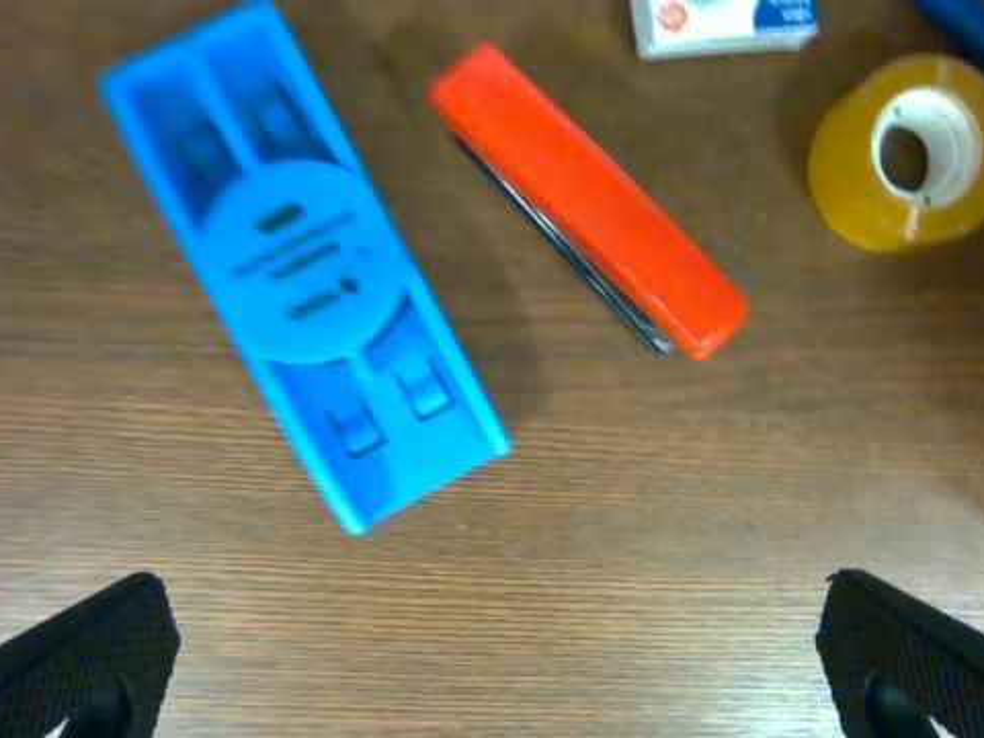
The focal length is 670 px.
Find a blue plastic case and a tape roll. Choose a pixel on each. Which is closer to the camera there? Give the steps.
Blue plastic case: at (320, 294), depth ≈ 17.3 cm
Tape roll: at (925, 95), depth ≈ 19.5 cm
Comparison: 17.3 < 19.5
Closer: blue plastic case
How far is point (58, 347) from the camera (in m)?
0.194
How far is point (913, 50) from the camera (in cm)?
21.4
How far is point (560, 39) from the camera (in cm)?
20.5
